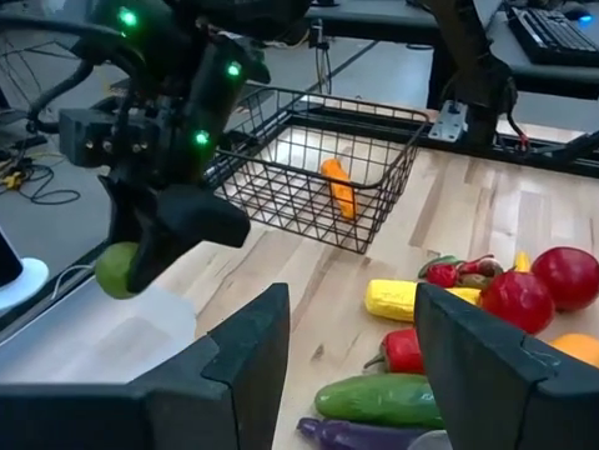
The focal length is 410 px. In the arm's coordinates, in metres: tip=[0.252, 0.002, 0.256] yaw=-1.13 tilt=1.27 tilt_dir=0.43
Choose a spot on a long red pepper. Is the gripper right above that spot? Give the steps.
Long red pepper: at (401, 351)
Spot straight below the gripper: below the image
Gap right in the image: about 0.071 m
Gap up in the image: about 0.153 m
Image right, in the arm's axes = (cos(yaw), sin(yaw)) = (cos(-1.13), sin(-1.13)) = (0.427, -0.904)
Image up, in the arm's axes = (-sin(yaw), cos(yaw)) = (0.904, 0.427)
Move = gap right * image right + gap up * image up = 0.071 * (0.427, -0.904) + 0.153 * (0.904, 0.427) = (0.169, 0.001) m
Target = tip + move = (0.252, 0.002) + (0.169, 0.001) = (0.421, 0.003) m
Distance to move = sqrt(0.169^2 + 0.001^2) = 0.169 m
Lined up (within 0.02 m)? 0.169 >= 0.02, so no
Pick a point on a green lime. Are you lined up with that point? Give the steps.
Green lime: at (111, 268)
Spot straight below the gripper: below the image
Gap right in the image: about -0.172 m
Gap up in the image: about 0.163 m
Image right, in the arm's axes = (cos(yaw), sin(yaw)) = (cos(-1.13), sin(-1.13)) = (0.427, -0.904)
Image up, in the arm's axes = (-sin(yaw), cos(yaw)) = (0.904, 0.427)
Move = gap right * image right + gap up * image up = -0.172 * (0.427, -0.904) + 0.163 * (0.904, 0.427) = (0.074, 0.225) m
Target = tip + move = (0.252, 0.002) + (0.074, 0.225) = (0.326, 0.227) m
Distance to move = sqrt(0.074^2 + 0.225^2) = 0.237 m
Lined up (within 0.02 m)? 0.237 >= 0.02, so no
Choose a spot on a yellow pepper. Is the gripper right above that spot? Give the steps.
Yellow pepper: at (389, 293)
Spot straight below the gripper: below the image
Gap right in the image: about 0.070 m
Gap up in the image: about 0.220 m
Image right, in the arm's axes = (cos(yaw), sin(yaw)) = (cos(-1.13), sin(-1.13)) = (0.427, -0.904)
Image up, in the arm's axes = (-sin(yaw), cos(yaw)) = (0.904, 0.427)
Move = gap right * image right + gap up * image up = 0.070 * (0.427, -0.904) + 0.220 * (0.904, 0.427) = (0.229, 0.031) m
Target = tip + move = (0.252, 0.002) + (0.229, 0.031) = (0.481, 0.033) m
Distance to move = sqrt(0.229^2 + 0.031^2) = 0.231 m
Lined up (within 0.02 m)? 0.231 >= 0.02, so no
